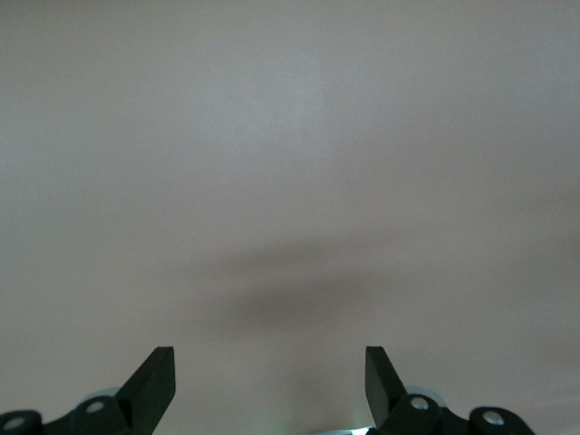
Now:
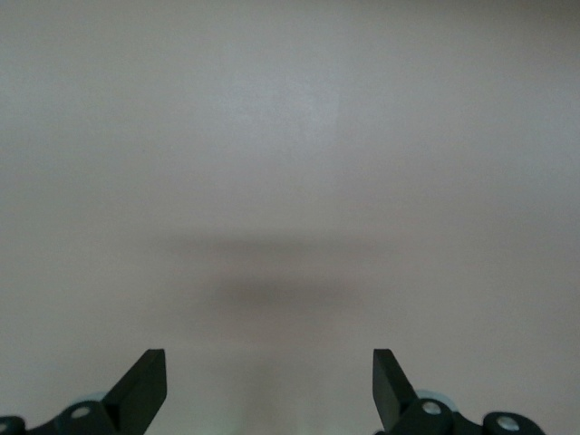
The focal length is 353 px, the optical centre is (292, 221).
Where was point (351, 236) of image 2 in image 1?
[363, 200]
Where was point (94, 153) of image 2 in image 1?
[92, 177]
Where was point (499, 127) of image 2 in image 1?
[489, 53]
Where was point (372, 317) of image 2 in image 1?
[403, 278]
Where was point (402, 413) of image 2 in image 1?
on the gripper
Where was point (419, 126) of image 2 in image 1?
[406, 72]
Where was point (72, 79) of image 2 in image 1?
[54, 109]
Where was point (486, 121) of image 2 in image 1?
[473, 51]
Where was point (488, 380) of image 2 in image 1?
[537, 315]
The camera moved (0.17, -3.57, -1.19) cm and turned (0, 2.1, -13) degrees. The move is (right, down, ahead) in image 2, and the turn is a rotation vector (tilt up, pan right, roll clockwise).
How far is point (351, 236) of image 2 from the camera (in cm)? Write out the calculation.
Same point in image 1: (363, 200)
Lens distortion: small
Corrected for the turn = (363, 200) rotated by (0, -2.1, 13) degrees = (353, 215)
Shift in y = 215 - 236 = -21 px
Pixels from centre = 215 - 221 = -6 px
Depth = (focal length × move down - pixels from centre × move ahead) / shift = (353 × (-3.57) - (-6) × (-1.19)) / (-21) = (-1260.21 - 7.14) / (-21) = -1267.35 / (-21) = 60.3 cm
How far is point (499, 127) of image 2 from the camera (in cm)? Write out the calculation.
Same point in image 1: (489, 53)
Lens distortion: small
Corrected for the turn = (489, 53) rotated by (0, -2.1, 13) degrees = (504, 103)
Shift in y = 103 - 127 = -24 px
Pixels from centre = 103 - 221 = -118 px
Depth = (focal length × move down - pixels from centre × move ahead) / shift = (353 × (-3.57) - (-118) × (-1.19)) / (-24) = (-1260.21 - 140.42) / (-24) = -1400.63 / (-24) = 58.4 cm
